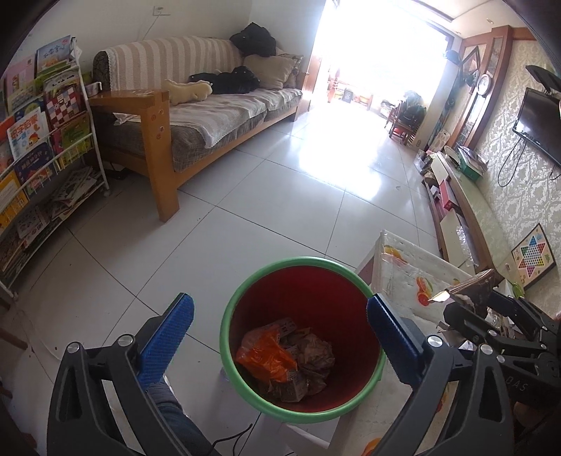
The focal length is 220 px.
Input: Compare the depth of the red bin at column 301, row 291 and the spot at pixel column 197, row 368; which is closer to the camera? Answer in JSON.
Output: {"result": "red bin at column 301, row 291"}
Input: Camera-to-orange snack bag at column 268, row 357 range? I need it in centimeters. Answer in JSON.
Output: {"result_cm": 31.1}
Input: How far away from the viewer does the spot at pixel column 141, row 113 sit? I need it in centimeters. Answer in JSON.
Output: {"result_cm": 53.9}
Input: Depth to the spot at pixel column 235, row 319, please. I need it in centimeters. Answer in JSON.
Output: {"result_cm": 28.4}
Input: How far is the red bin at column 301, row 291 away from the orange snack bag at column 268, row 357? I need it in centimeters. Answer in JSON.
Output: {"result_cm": 13.3}
